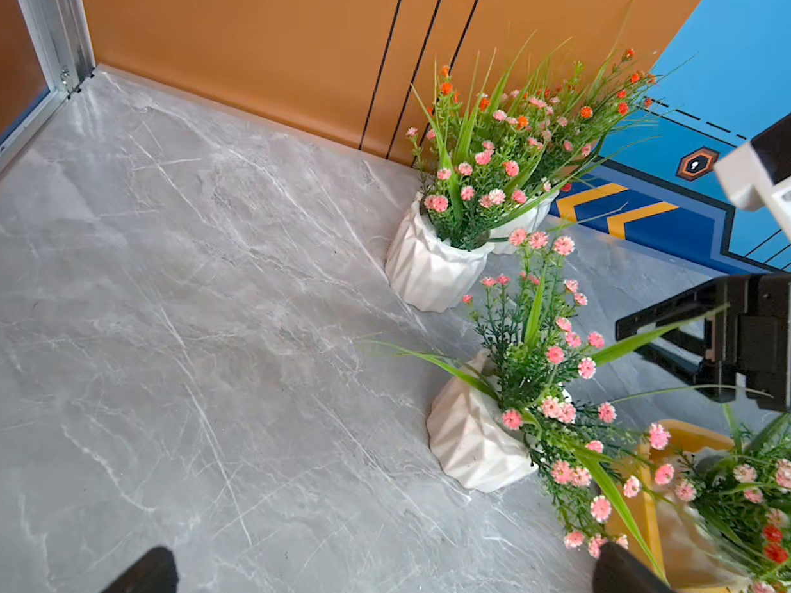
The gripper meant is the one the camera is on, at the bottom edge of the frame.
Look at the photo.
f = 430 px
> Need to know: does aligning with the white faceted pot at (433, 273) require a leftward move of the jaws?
No
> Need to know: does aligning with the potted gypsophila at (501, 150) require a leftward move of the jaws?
No
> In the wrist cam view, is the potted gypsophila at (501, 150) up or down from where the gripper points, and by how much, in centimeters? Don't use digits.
Five centimetres up
